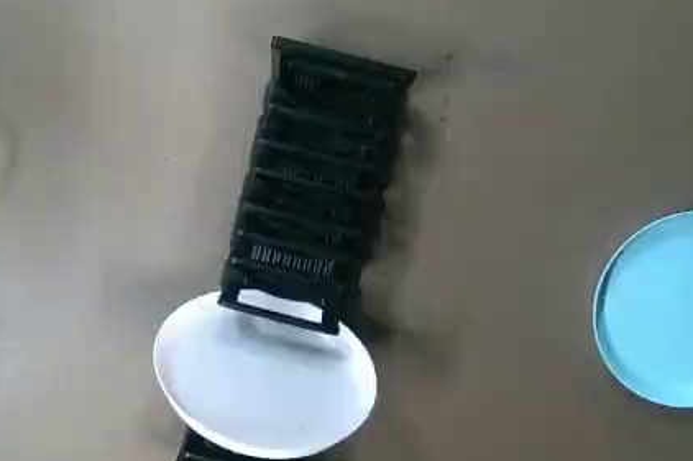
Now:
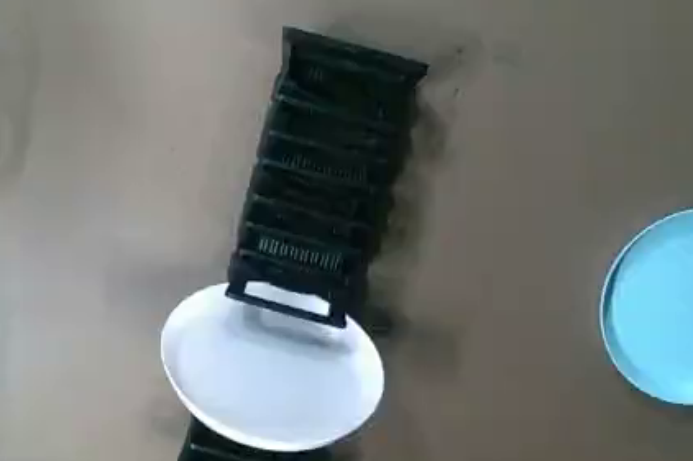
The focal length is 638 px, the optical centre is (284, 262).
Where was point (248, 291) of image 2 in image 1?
[241, 299]
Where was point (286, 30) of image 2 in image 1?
[276, 39]
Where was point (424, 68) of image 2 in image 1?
[413, 74]
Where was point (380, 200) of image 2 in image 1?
[371, 207]
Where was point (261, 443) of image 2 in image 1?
[257, 451]
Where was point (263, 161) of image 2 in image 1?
[255, 170]
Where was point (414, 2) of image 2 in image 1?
[403, 8]
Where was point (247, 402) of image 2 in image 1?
[239, 411]
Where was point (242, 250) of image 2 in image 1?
[234, 258]
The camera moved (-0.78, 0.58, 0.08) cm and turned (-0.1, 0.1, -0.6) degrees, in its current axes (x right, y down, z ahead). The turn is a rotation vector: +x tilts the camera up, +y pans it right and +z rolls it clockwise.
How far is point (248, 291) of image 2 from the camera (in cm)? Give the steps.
Match in image 1: (241, 299)
Lens distortion: small
Without the rotation = (241, 299) rotated by (0.1, -0.1, 0.6) degrees = (240, 297)
Shift in x = 240 − 248 = -8 px, too small to triangulate
Depth by eye ≈ 56.4 cm
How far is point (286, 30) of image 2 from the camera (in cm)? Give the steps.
Match in image 1: (276, 39)
Lens distortion: small
Without the rotation = (276, 39) rotated by (0.1, -0.1, 0.6) degrees = (277, 38)
Shift in x = 277 − 286 = -9 px, too small to triangulate
Depth by eye ≈ 51.6 cm
